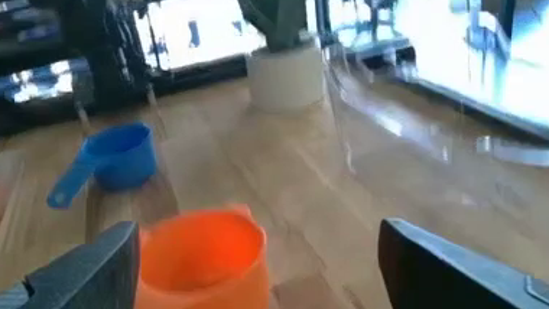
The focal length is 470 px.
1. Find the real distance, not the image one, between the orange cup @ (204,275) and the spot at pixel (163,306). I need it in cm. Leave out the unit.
7.9
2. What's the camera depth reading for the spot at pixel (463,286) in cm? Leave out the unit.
8.0
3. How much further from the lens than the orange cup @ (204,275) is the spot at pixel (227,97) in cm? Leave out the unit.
36.5
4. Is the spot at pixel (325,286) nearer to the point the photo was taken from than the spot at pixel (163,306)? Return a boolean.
False
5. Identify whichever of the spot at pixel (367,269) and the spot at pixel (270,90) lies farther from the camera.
spot at pixel (270,90)
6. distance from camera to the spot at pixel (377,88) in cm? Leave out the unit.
63.7
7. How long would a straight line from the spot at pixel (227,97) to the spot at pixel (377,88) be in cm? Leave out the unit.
21.0
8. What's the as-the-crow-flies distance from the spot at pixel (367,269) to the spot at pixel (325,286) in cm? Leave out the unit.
3.4
